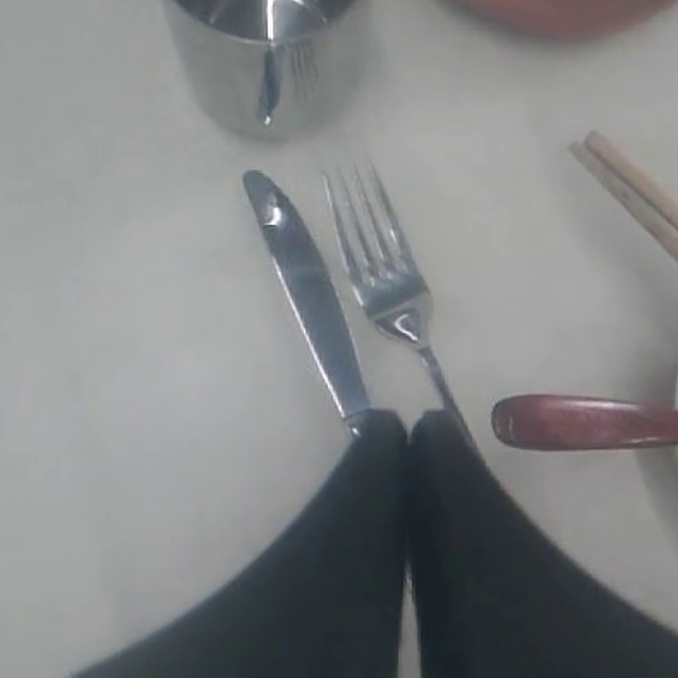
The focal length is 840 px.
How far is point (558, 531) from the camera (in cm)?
30.5
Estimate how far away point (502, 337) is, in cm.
32.4
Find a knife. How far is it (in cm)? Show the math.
Position in the image: (308, 297)
Endpoints: (260, 172), (361, 413)
Size in the image = √((361 − 260)² + (413 − 172)²) = 261 px
Physical size ≈ 10.1 cm
Distance from the camera = focal length × physical size / size in the image = 840 × 10.1 / 261 = 32.5 cm
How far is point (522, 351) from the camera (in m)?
0.323
